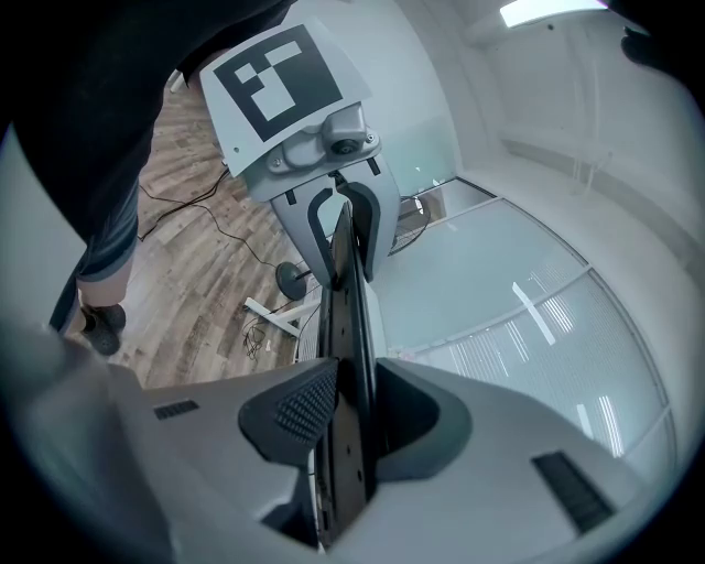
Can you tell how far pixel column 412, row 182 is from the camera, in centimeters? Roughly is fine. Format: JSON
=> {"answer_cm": 193}
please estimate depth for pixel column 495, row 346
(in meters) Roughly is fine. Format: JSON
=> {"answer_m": 0.67}
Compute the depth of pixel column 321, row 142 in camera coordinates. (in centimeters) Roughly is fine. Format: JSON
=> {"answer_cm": 10}
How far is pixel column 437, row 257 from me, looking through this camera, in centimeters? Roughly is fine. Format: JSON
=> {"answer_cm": 123}
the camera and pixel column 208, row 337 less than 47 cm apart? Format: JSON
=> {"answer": false}
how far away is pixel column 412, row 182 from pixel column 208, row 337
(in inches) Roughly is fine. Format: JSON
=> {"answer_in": 100}
